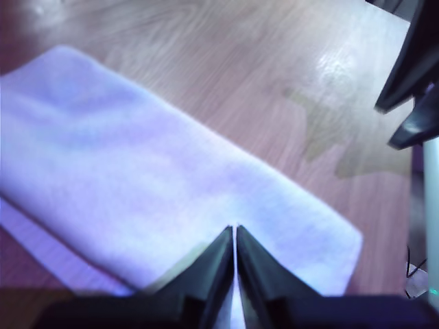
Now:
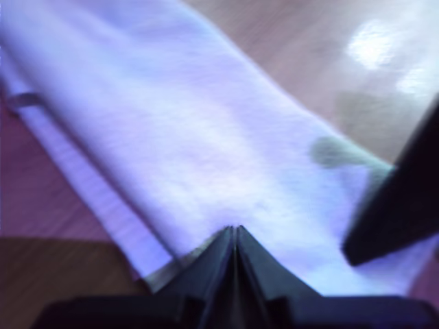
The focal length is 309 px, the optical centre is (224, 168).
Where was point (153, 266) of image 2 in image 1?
hidden
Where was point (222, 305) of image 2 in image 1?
on the gripper
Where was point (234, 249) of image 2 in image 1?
on the gripper
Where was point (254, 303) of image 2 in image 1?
on the gripper
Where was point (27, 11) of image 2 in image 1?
out of view
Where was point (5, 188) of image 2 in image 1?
out of view
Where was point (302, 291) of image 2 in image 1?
on the gripper
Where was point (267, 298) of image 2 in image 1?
on the gripper
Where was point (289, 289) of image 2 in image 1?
on the gripper
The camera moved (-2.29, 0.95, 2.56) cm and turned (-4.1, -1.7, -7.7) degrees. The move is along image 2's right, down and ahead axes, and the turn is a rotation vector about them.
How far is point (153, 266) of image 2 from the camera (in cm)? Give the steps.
In image 1: hidden, so can't triangulate
Depth ≈ 12.7 cm
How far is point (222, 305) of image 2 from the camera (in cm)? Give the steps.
In image 1: it moves with the camera, so can't triangulate
Depth ≈ 9.7 cm
